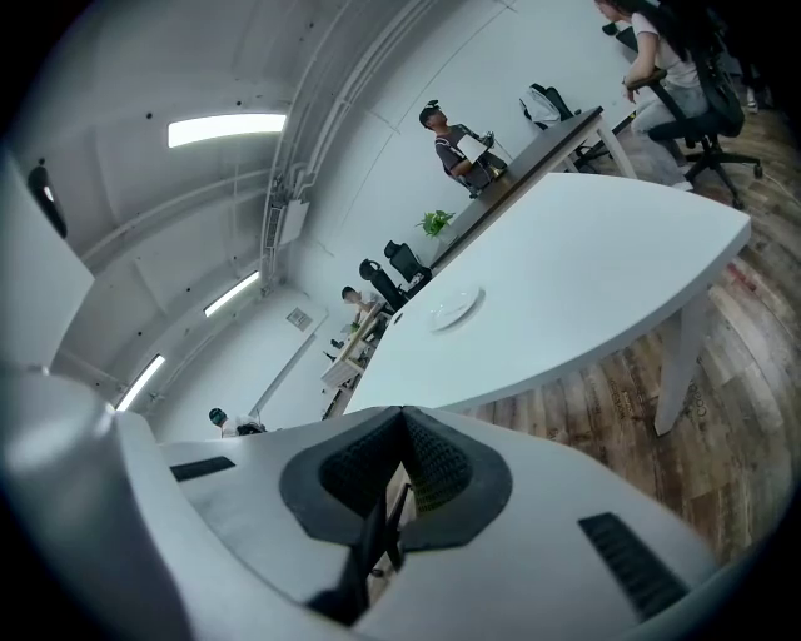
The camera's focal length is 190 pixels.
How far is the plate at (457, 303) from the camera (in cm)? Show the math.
Physical size ≈ 14.9 cm
Edge pixels: (429, 326), (480, 288)
Apparent size = sqrt((480 - 429)^2 + (326 - 288)^2) = 64 px
Distance = focal length * physical size / apparent size = 190 * 14.9 / 64 = 44.2 cm
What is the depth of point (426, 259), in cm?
341.8
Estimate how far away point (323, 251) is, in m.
4.024
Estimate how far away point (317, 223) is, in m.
3.591
